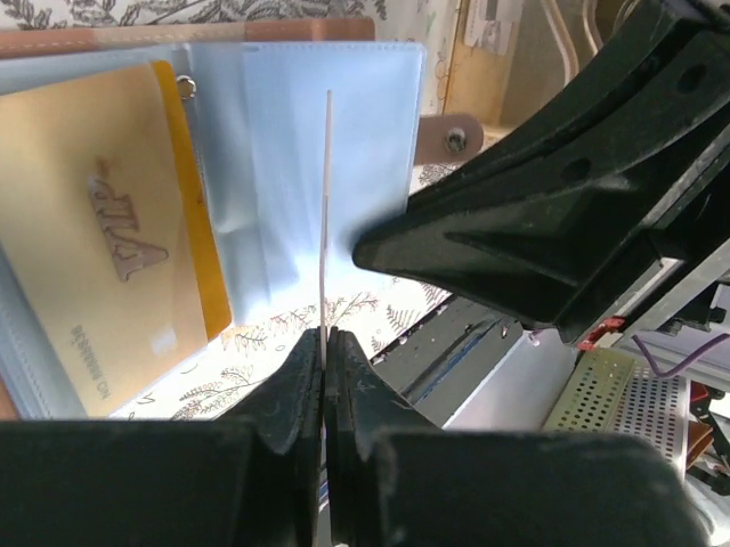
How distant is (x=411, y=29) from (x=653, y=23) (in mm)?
106

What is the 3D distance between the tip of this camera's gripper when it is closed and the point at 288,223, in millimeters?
44

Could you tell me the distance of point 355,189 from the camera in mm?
164

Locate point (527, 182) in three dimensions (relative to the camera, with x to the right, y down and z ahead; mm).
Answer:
(50, -28, 154)

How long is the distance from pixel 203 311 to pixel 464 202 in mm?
92

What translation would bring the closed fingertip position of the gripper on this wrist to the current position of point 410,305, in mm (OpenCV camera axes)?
(38, -1, 151)

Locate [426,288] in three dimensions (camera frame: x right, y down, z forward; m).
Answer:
(0.037, 0.010, 0.310)

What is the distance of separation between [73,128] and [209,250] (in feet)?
0.171

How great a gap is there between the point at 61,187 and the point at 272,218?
0.219ft

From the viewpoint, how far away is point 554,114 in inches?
6.24

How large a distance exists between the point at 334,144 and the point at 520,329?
1.323 ft

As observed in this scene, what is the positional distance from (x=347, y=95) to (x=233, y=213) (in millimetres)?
52

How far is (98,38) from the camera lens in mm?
117

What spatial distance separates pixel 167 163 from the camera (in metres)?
0.129

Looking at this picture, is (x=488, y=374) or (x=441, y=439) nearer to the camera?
(x=441, y=439)

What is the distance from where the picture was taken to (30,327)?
0.123 m

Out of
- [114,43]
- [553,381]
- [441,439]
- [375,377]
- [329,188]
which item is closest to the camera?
[441,439]

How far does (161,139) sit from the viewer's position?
126mm

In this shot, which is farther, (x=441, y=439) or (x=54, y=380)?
(x=54, y=380)

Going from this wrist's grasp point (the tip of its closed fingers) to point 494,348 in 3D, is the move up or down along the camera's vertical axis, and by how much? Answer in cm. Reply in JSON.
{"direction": "down", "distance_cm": 4.8}

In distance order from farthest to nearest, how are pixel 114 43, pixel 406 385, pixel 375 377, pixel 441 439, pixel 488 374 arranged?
pixel 488 374 > pixel 406 385 > pixel 114 43 > pixel 375 377 > pixel 441 439

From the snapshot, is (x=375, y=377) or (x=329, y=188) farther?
(x=329, y=188)

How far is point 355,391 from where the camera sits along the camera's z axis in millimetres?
92

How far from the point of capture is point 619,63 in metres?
0.146

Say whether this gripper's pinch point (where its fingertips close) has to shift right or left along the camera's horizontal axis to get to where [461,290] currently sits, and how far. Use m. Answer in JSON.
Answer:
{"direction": "right", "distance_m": 0.047}

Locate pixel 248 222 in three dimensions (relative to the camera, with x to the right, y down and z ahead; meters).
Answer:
(-0.039, -0.017, 0.162)

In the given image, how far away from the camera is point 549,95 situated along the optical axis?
0.305m
